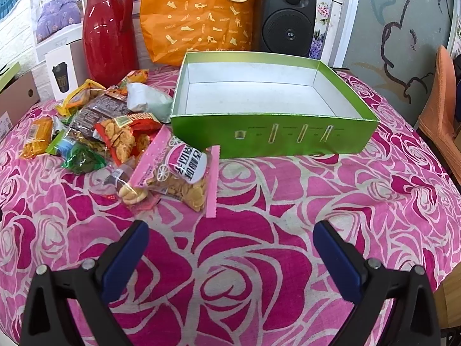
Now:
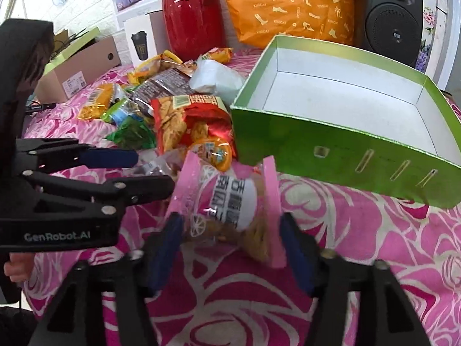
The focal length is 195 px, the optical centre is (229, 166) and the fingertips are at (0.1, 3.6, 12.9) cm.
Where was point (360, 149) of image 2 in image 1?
[268, 125]
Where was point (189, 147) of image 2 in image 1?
[139, 156]
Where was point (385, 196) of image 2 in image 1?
[298, 155]
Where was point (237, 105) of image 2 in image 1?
[174, 114]
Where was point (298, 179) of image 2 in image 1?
[227, 160]
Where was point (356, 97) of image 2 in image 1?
[256, 91]
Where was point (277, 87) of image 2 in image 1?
[191, 96]
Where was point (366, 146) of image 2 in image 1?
[271, 122]
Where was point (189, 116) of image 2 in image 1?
[135, 130]
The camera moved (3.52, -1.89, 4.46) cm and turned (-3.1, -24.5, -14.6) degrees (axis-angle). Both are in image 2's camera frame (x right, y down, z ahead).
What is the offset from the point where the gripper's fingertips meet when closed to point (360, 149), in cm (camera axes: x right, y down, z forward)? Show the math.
Match in image 1: (268, 125)
Lens distortion: too large to triangulate
Depth ≈ 11.8 cm
Right of the camera ≈ 9.5 cm
Down from the camera ≈ -1.3 cm
From the fingertips = (right, down, depth) − fingertips = (9.5, -1.3, 11.8) − (0.1, 3.6, 12.9) = (9.4, -4.9, -1.1) cm
Between the fingers? no
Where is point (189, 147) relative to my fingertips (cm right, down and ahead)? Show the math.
Match in image 1: (139, 156)
Lens distortion: too large to triangulate
Depth ≈ 17.9 cm
Right of the camera = (x − centre x) × depth ÷ focal length = (189 − 229) × 17.9 ÷ 195 = -3.7 cm
Down from the camera = (y − centre y) × depth ÷ focal length = (147 − 166) × 17.9 ÷ 195 = -1.7 cm
From the fingertips = (right, down, depth) − fingertips = (-3.7, -1.7, 17.9) − (0.1, 3.6, 12.9) = (-3.8, -5.3, 5.0) cm
Between the fingers? no
